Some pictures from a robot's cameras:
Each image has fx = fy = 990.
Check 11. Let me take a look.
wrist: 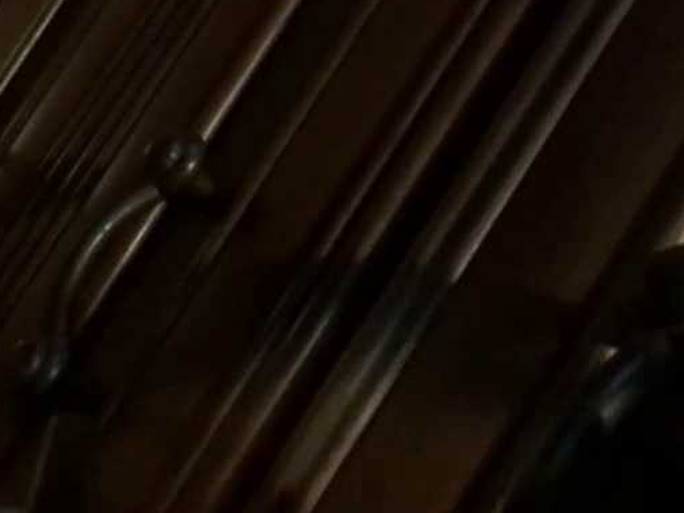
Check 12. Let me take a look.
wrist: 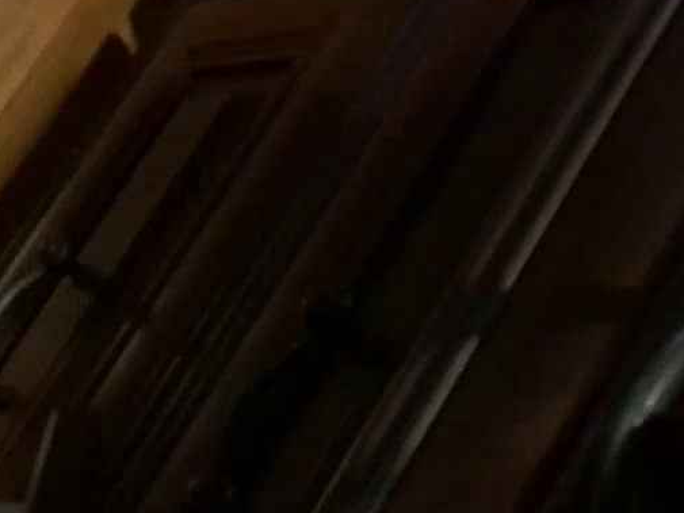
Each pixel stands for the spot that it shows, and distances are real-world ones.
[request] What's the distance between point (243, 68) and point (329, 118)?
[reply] 11.0 cm
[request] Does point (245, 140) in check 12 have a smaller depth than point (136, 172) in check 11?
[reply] no
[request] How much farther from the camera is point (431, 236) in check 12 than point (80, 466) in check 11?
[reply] 23.0 cm
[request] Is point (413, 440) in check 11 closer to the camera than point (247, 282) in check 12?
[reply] yes
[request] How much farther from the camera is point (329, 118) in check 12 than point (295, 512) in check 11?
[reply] 22.3 cm
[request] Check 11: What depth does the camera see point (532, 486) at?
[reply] 19.0 cm
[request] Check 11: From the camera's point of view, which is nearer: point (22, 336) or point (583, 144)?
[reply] point (583, 144)
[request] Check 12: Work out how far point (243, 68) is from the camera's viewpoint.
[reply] 54.4 cm
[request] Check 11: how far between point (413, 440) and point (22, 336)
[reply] 16.8 cm
